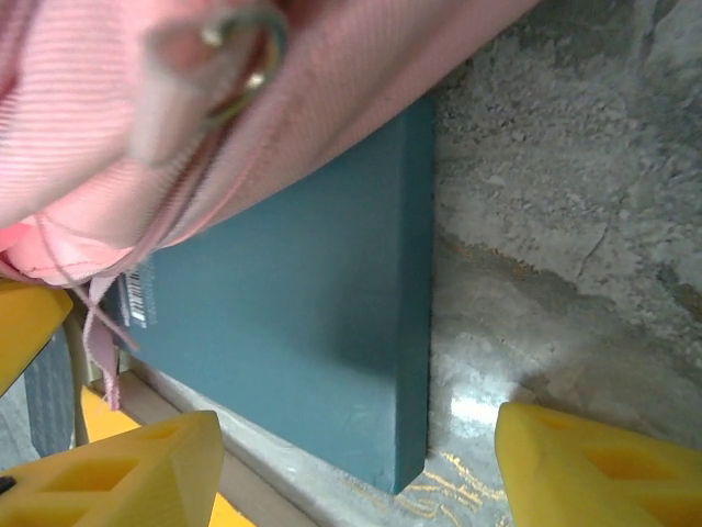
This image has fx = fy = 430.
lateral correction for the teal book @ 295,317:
left
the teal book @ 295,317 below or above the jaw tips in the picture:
above
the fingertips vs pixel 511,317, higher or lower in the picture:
lower
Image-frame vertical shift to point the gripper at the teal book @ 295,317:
up
